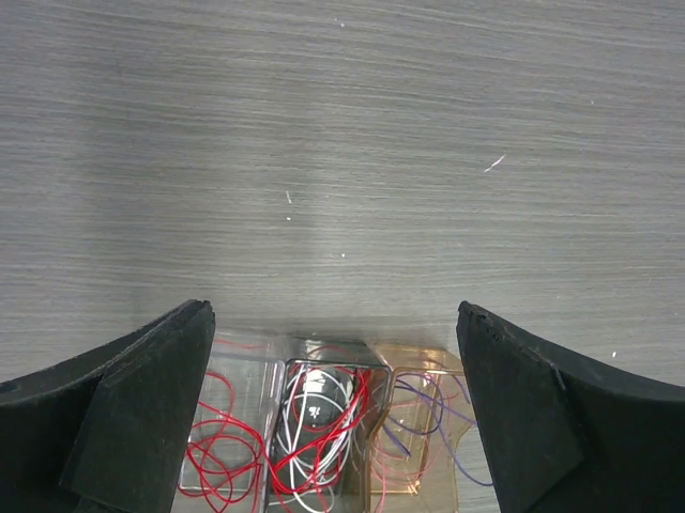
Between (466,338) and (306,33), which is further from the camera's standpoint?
(306,33)

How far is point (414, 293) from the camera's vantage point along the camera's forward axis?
379mm

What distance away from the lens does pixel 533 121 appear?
0.378m

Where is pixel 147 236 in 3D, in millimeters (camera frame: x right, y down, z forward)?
(-155, -17, 330)

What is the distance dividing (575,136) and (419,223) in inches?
6.77

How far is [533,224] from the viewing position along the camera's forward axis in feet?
1.287

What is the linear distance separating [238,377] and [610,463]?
0.324 m

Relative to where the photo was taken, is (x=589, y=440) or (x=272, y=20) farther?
(x=272, y=20)

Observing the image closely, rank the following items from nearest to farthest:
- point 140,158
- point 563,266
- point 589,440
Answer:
1. point 589,440
2. point 140,158
3. point 563,266

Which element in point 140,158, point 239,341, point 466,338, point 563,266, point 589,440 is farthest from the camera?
point 563,266

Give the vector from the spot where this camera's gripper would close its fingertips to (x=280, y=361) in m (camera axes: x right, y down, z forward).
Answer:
(-0.047, 0.065, 0.191)

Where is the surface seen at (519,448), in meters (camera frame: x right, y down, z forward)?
(0.041, 0.045, 0.098)

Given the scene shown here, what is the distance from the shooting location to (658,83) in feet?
1.301

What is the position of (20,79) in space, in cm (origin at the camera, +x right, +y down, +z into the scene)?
(-23.2, -12.9, 29.9)

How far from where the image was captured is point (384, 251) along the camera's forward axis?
369mm

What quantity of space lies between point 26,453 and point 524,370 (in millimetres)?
94

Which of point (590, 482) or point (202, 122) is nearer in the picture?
point (590, 482)

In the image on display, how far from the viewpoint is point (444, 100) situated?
360 millimetres

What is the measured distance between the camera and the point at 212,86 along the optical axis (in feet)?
1.060

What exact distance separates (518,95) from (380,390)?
0.283 metres

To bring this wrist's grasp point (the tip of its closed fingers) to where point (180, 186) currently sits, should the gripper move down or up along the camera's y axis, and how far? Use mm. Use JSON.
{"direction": "up", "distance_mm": 75}

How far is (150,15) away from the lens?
1.011 feet

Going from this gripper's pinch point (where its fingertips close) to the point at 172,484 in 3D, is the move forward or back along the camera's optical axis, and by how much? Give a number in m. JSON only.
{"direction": "back", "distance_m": 0.037}

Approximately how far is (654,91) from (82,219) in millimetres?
519

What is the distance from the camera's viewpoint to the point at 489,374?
4.59 inches

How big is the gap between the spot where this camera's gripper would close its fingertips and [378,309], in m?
0.230

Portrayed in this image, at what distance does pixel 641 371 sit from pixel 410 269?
0.287m
